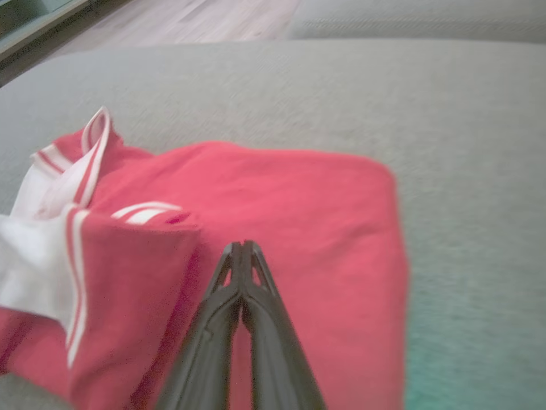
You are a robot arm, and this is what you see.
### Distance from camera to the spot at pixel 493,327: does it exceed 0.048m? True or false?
True

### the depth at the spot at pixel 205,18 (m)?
Approx. 1.604m

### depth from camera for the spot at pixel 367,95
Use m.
Approx. 0.228m

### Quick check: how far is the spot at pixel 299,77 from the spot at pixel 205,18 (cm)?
Approx. 168.7cm

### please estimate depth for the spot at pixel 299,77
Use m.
Approx. 0.262m

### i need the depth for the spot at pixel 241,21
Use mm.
Approx. 1469mm

